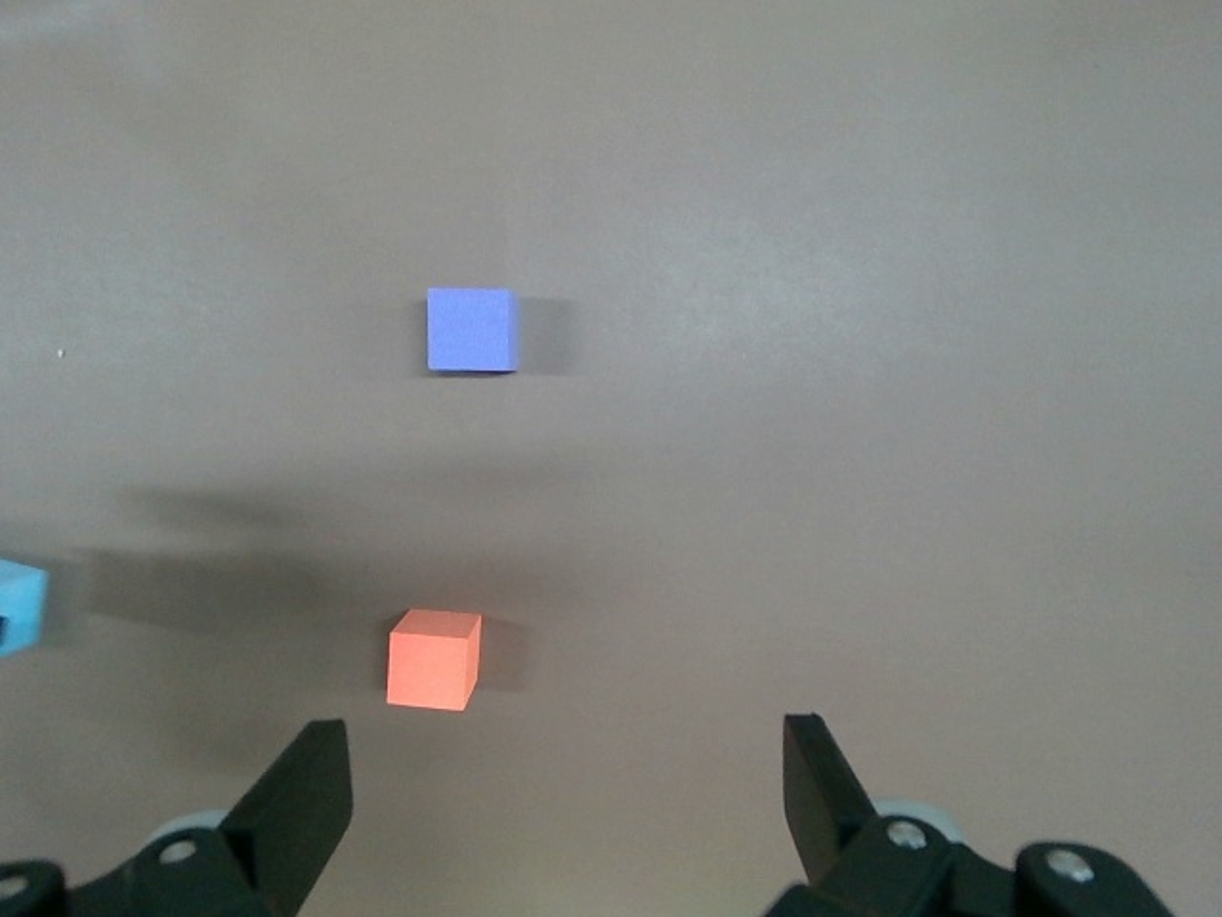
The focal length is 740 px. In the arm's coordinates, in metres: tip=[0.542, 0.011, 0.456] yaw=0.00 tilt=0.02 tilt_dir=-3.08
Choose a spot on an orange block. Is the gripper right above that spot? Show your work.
Orange block: at (434, 644)
Where the gripper would land: (610, 469)
Offset right in the picture ~ -0.138 m
Offset up in the picture ~ -0.129 m
Picture right, in the arm's axes = (cos(yaw), sin(yaw)) = (cos(0.00), sin(0.00)) = (1.000, 0.000)
Picture up, in the arm's axes = (-sin(yaw), cos(yaw)) = (0.000, 1.000)
Move = offset right * picture right + offset up * picture up = -0.138 * (1.000, 0.000) + (-0.129) * (0.000, 1.000) = (-0.138, -0.129) m
New position = tip + move = (0.542, 0.011) + (-0.138, -0.129) = (0.404, -0.118) m
Distance to move = sqrt((-0.138)**2 + (-0.129)**2) = 0.189 m
Lined up (within 0.02 m)? 0.189 >= 0.02, so no
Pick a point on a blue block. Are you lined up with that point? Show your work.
Blue block: at (472, 323)
Where the gripper would land: (610, 469)
Offset right in the picture ~ -0.098 m
Offset up in the picture ~ 0.116 m
Picture right, in the arm's axes = (cos(yaw), sin(yaw)) = (cos(0.00), sin(0.00)) = (1.000, 0.000)
Picture up, in the arm's axes = (-sin(yaw), cos(yaw)) = (0.000, 1.000)
Move = offset right * picture right + offset up * picture up = -0.098 * (1.000, 0.000) + 0.116 * (0.000, 1.000) = (-0.098, 0.116) m
New position = tip + move = (0.542, 0.011) + (-0.098, 0.116) = (0.444, 0.127) m
Distance to move = sqrt((-0.098)**2 + 0.116**2) = 0.152 m
Lined up (within 0.02 m)? 0.152 >= 0.02, so no
